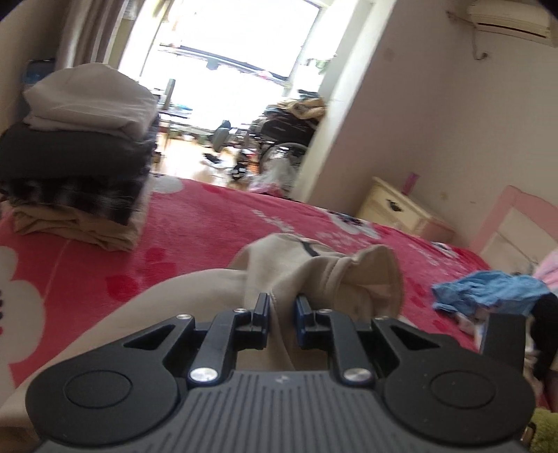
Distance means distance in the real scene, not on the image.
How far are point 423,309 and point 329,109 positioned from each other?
1630 millimetres

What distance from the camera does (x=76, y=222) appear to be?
0.284 m

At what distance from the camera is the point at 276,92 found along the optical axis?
9.278 ft

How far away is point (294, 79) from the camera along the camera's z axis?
275.2 centimetres

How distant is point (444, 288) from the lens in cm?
57.4

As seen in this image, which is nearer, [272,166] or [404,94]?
[404,94]

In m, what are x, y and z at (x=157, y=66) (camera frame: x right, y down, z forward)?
(-1.309, -1.860, 2.101)

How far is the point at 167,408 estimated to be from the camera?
0.151 feet

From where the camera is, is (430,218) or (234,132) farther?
(234,132)

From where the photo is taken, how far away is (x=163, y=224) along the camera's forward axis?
42.0 cm

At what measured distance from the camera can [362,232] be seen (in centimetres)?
76.5

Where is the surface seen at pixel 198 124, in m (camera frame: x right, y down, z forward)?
(-0.976, -1.390, 2.803)

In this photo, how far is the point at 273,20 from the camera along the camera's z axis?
2337 mm

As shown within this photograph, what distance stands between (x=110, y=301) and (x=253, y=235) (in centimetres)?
30.3

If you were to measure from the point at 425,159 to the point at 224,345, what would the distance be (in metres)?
2.100

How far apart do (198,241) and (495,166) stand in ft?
5.876

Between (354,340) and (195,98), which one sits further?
(195,98)

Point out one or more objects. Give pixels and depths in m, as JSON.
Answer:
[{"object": "red bed", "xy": [209, 223], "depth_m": 0.481}]
